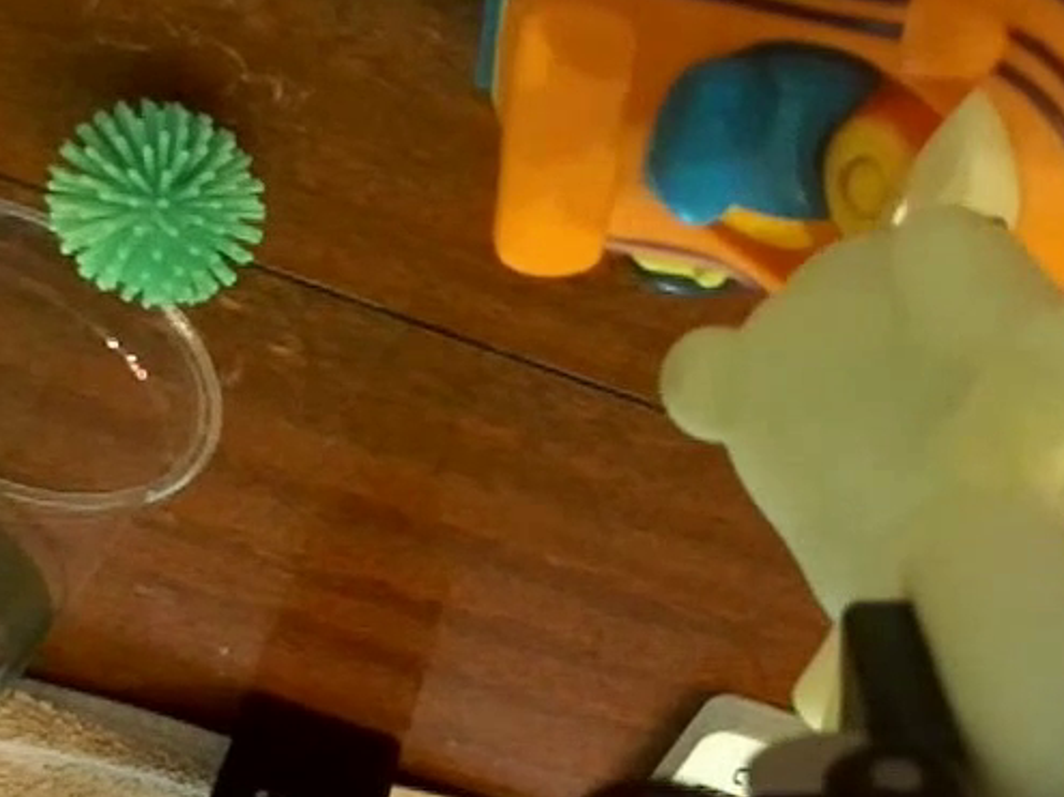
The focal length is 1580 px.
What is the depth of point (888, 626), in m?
0.160
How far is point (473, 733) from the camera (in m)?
0.451
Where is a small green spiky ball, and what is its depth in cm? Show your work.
Location: (153, 194)
Edge pixels: (48, 205), (263, 205)
Size in pixels = 263 - 48 = 215 px
Physical size: about 3.8 cm
Distance from the camera = focal length * physical size / size in pixels = 1580 * 3.8 / 215 = 27.9 cm
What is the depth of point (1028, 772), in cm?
13.9
